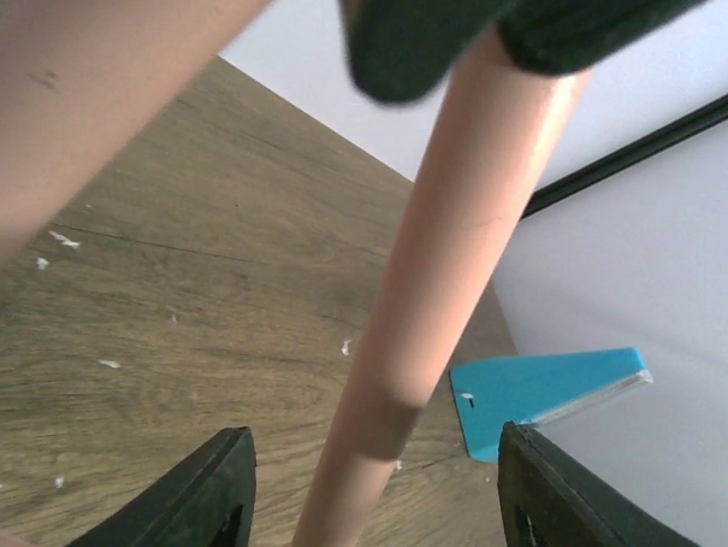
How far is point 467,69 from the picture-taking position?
0.048 m

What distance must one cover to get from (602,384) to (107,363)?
447mm

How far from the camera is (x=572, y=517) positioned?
6.1 cm

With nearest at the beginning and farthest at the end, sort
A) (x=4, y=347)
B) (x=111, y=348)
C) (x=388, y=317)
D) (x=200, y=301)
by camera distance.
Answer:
(x=388, y=317) < (x=4, y=347) < (x=111, y=348) < (x=200, y=301)

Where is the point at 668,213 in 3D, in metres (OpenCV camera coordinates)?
(0.514, -0.100, 0.779)

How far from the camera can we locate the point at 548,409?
0.494 meters

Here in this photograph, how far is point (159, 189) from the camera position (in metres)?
0.324

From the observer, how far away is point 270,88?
1.665 ft

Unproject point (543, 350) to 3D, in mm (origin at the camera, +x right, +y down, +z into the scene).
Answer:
(327, 140, 849)

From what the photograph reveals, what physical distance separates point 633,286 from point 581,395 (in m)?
0.399

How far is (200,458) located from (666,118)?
0.931 metres

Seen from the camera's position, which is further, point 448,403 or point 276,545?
point 448,403

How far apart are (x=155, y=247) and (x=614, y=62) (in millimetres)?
620

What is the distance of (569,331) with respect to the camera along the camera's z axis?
830 millimetres

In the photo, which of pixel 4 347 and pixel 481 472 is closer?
pixel 4 347

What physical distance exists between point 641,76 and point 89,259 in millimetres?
731

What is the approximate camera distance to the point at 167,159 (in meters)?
0.342

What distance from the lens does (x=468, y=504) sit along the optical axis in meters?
0.475

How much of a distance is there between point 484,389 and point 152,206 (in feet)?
1.302

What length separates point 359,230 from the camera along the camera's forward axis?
53.5 cm

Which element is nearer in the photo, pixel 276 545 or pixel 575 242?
pixel 276 545

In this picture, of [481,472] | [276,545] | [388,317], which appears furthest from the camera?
[481,472]

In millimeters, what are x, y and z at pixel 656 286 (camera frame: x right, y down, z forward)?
(486, 21, 767)
